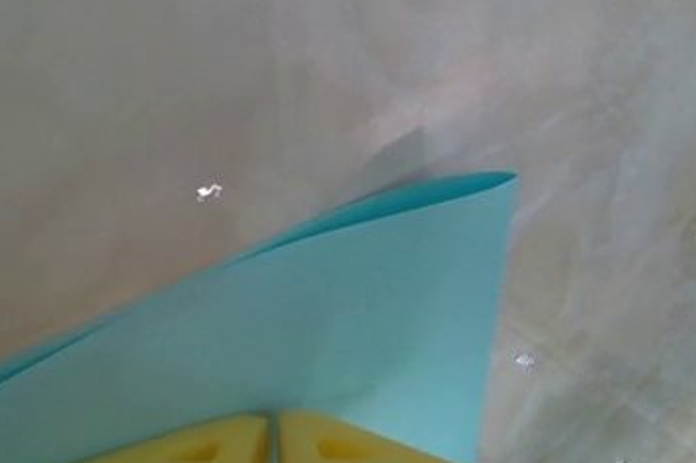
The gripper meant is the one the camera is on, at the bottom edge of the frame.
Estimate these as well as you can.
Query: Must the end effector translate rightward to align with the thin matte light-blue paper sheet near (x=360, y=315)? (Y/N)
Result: Y
